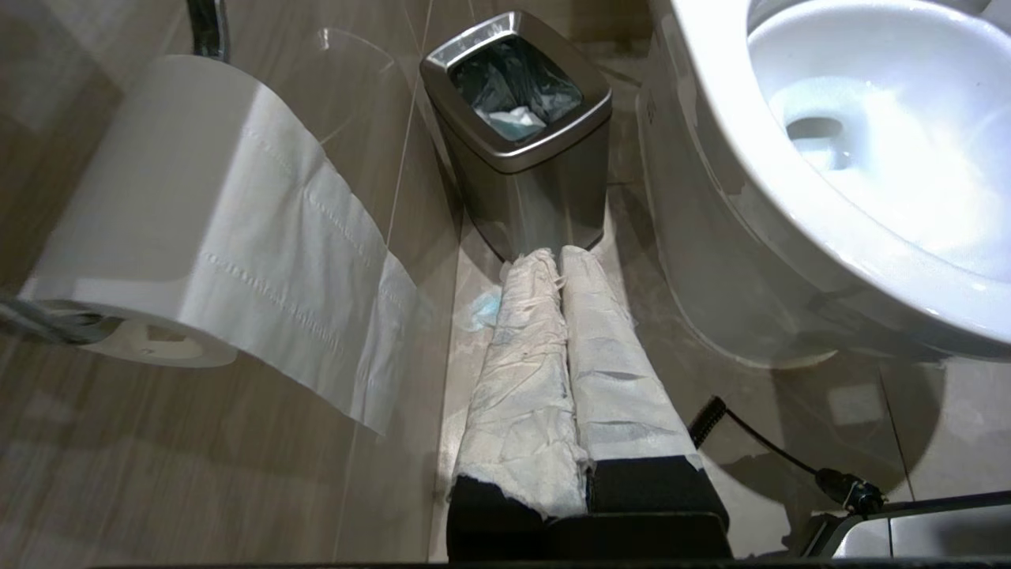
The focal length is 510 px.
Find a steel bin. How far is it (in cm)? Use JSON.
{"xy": [521, 150], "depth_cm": 56.9}
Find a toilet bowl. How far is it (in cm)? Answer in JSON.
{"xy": [869, 134], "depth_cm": 57.8}
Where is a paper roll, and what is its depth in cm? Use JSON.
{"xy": [198, 221], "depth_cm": 17.1}
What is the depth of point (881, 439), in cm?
67.0
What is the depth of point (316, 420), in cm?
41.6
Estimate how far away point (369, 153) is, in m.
0.522
